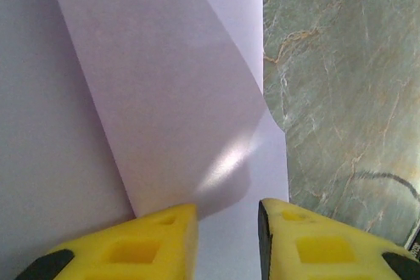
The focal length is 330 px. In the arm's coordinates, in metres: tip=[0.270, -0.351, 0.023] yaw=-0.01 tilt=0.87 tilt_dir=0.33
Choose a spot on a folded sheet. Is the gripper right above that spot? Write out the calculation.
Folded sheet: at (149, 85)
Going straight down, the gripper lands at: (210, 210)
Gap right in the image: about -0.018 m
Gap up in the image: about 0.039 m
Image right, in the arm's axes = (cos(yaw), sin(yaw)) = (cos(-0.01), sin(-0.01)) = (1.000, -0.010)
Image up, in the arm's axes = (-sin(yaw), cos(yaw)) = (0.010, 1.000)
Move = gap right * image right + gap up * image up = -0.018 * (1.000, -0.010) + 0.039 * (0.010, 1.000) = (-0.018, 0.039) m
Target = tip + move = (0.270, -0.351) + (-0.018, 0.039) = (0.252, -0.312) m
Distance to move = sqrt((-0.018)^2 + 0.039^2) = 0.043 m
Lined up (within 0.02 m)? 0.043 >= 0.02, so no
